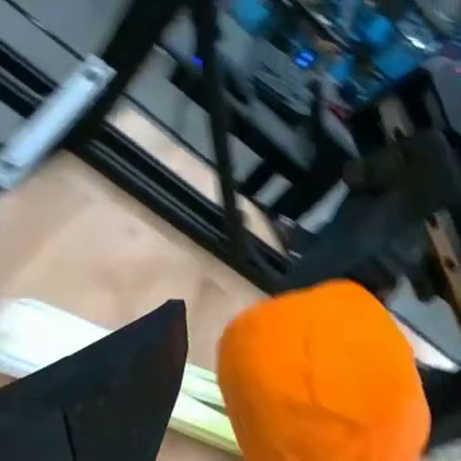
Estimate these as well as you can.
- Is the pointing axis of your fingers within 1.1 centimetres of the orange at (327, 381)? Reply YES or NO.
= NO
